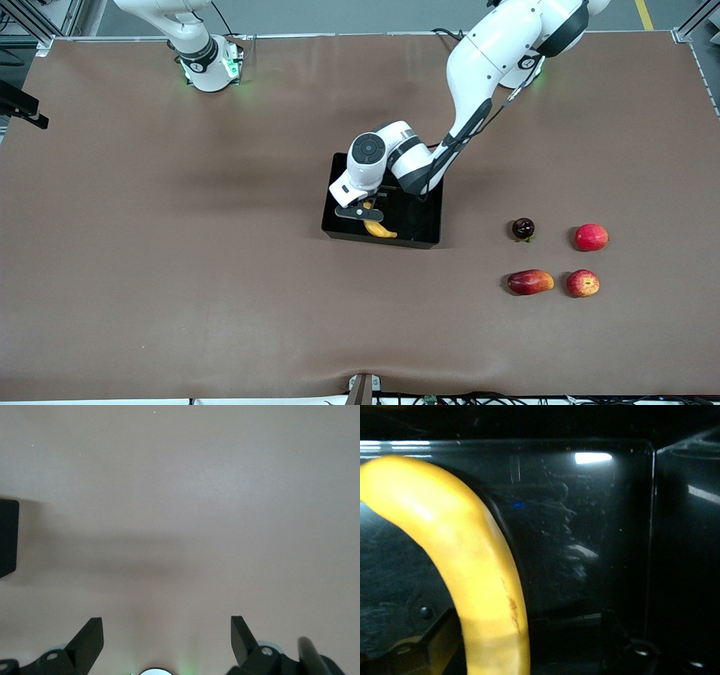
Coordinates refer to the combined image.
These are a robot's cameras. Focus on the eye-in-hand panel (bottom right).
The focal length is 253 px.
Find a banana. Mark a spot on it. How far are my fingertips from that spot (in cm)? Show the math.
Where the fingertips would meet: at (530, 626), depth ≈ 16.4 cm
Banana: at (476, 560), depth ≈ 12.1 cm
Forward = object depth − fingertip depth = 12.1 − 16.4 = -4.3 cm
Right of the fingertips ≈ -2.3 cm
Down from the fingertips ≈ -4.8 cm
Total distance = √(forward² + right² + down²) = √((-4.3)² + (-2.3)² + (-4.8)²) = 6.8 cm
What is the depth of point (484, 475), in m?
0.152
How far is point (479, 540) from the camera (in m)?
0.121
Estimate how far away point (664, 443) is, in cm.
14.7
